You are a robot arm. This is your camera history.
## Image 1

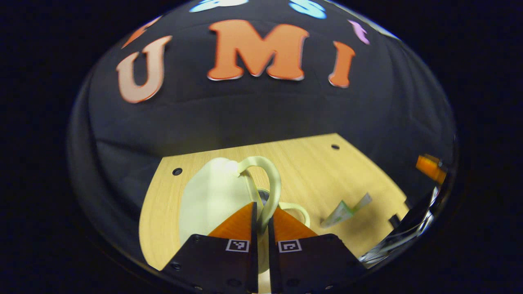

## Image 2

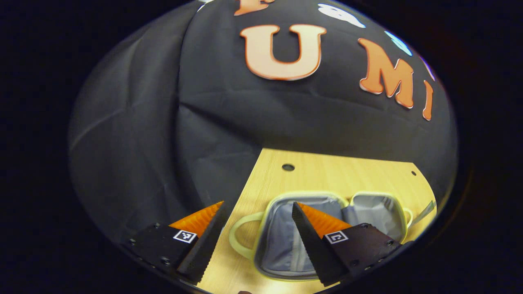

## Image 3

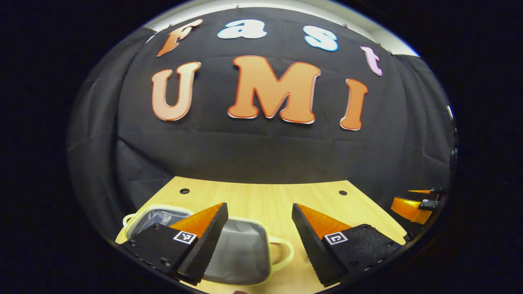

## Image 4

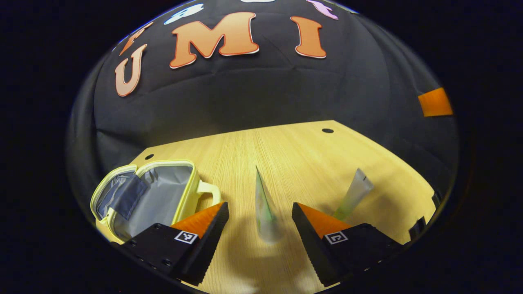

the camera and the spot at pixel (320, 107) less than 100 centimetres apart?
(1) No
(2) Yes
2
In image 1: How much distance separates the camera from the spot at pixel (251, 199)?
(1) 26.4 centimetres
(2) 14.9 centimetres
2
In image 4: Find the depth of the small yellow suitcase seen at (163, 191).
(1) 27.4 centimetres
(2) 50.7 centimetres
1
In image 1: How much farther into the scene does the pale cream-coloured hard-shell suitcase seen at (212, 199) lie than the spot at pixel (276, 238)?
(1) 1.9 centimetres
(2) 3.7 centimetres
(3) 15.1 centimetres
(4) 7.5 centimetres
4
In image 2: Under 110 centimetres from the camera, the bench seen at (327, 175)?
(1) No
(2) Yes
2
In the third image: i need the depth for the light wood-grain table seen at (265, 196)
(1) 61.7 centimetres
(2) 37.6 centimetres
1
